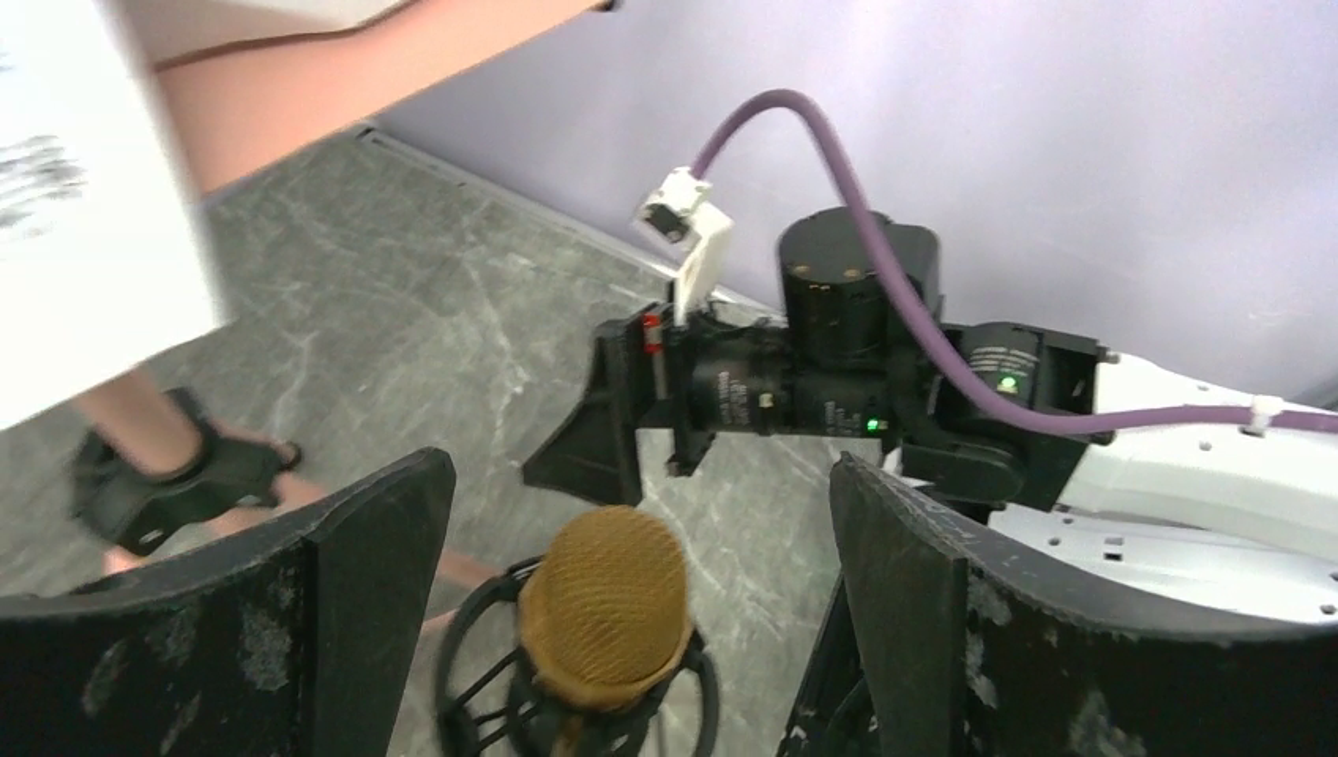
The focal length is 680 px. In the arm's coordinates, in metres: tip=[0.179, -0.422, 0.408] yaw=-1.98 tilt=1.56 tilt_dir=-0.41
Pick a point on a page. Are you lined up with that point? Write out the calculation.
Page: pixel (109, 284)
Going straight down, the gripper lands at: (618, 557)
Offset right in the image ≈ -0.084 m
Offset up in the image ≈ -0.008 m, after correcting for the viewing angle (in raw pixels, the point is above the landing spot)
Image right, in the arm's axes = (cos(yaw), sin(yaw)) = (cos(-1.98), sin(-1.98)) = (-0.398, -0.917)
Image up, in the arm's axes = (-sin(yaw), cos(yaw)) = (0.917, -0.398)
Move = offset right · image right + offset up · image up = -0.084 · (-0.398, -0.917) + (-0.008) · (0.917, -0.398) = (0.026, 0.080) m
Goal = tip + move = (0.179, -0.422) + (0.026, 0.080) = (0.205, -0.342) m
Length of the move = √(0.026² + 0.080²) = 0.084 m
Lined up (within 0.02 m)? 0.084 ≥ 0.02, so no
